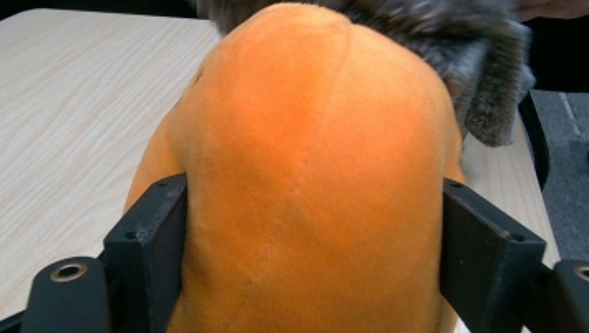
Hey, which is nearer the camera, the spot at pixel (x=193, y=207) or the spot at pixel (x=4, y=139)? spot at pixel (x=193, y=207)
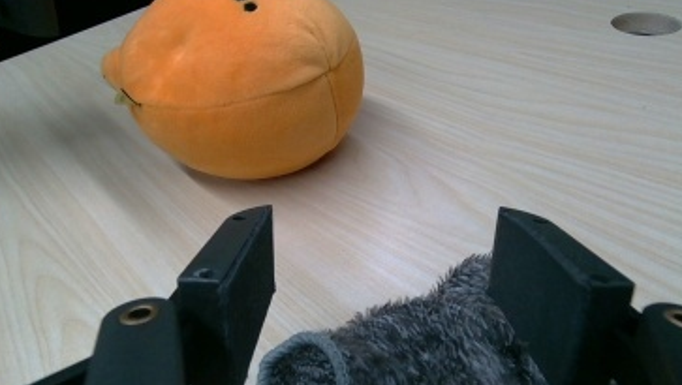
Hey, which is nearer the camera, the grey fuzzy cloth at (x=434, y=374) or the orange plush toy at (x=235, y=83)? grey fuzzy cloth
